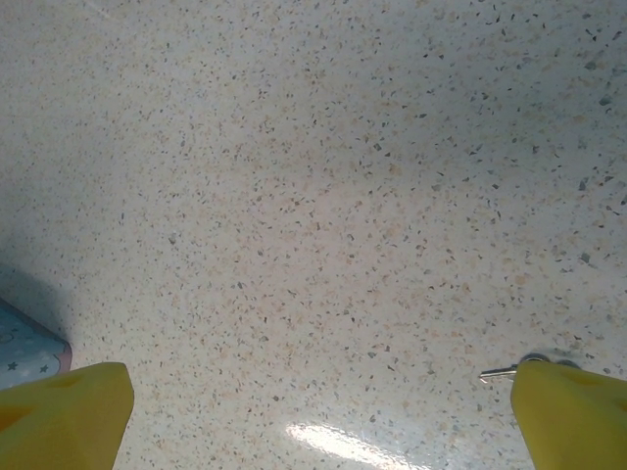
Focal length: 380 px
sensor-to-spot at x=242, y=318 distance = 25.1 cm
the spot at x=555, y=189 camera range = 17.0 cm
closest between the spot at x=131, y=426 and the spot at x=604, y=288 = the spot at x=604, y=288
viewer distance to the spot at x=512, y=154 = 18.0 cm
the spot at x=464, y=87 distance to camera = 19.1 cm
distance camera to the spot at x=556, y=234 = 16.9 cm
